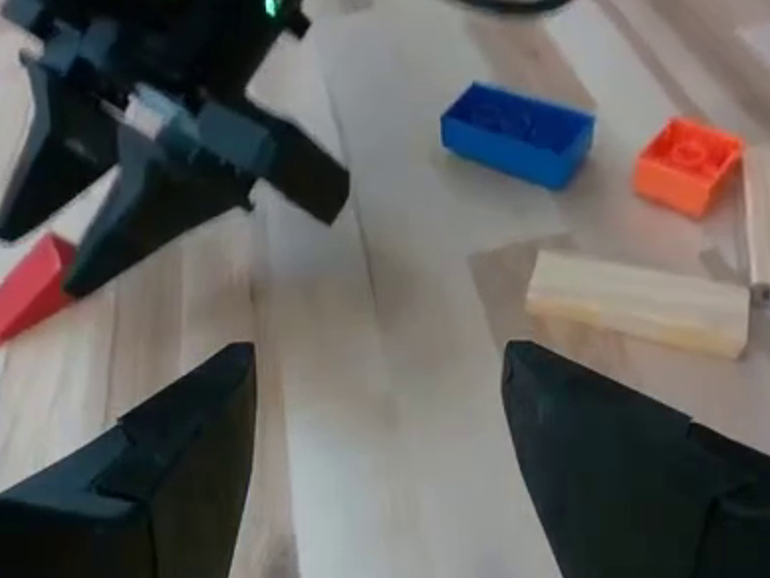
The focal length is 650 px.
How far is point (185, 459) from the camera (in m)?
0.07
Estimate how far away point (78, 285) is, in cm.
24.8
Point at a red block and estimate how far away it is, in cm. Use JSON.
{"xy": [28, 296], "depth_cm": 30.4}
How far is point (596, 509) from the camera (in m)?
0.08
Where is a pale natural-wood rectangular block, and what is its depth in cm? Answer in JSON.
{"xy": [685, 312], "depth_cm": 23.2}
